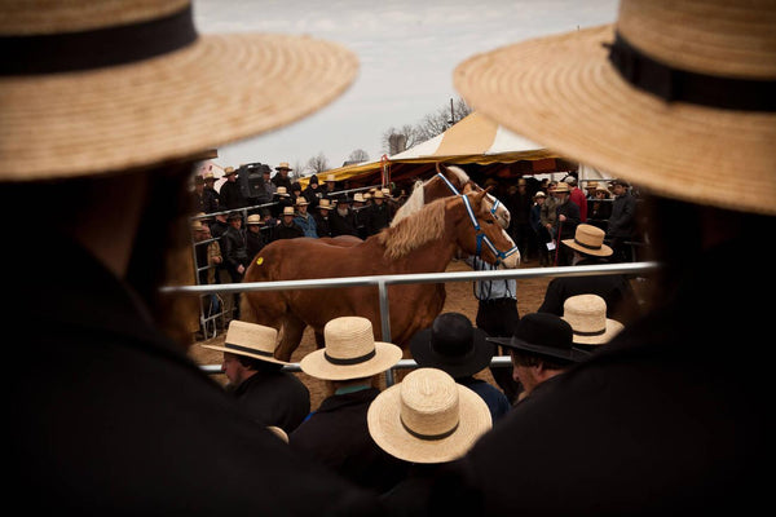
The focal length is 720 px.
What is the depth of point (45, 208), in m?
1.12
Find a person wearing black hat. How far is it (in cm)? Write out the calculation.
Location: (459, 357)
Endpoints: (431, 325), (508, 410)
Apparent span = √((508 - 431)² + (410 - 325)²) = 115 px
Physical span ≈ 41.7 cm
Distance from the camera = focal length · physical span / apparent span = 720 · 41.7 / 115 = 261.1 cm
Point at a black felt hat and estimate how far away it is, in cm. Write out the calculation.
Location: (543, 337)
Endpoints: (488, 337), (589, 354)
Apparent span = √((589 - 488)² + (354 - 337)²) = 102 px
Physical span ≈ 34.2 cm
Distance from the camera = focal length · physical span / apparent span = 720 · 34.2 / 102 = 241.4 cm
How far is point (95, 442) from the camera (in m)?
1.07
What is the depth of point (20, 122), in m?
1.12
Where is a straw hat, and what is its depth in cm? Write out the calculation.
Location: (427, 418)
Endpoints: (366, 420), (489, 415)
Apparent span = √((489 - 366)² + (420 - 415)²) = 123 px
Physical span ≈ 35.9 cm
Distance from the camera = focal length · physical span / apparent span = 720 · 35.9 / 123 = 210.1 cm
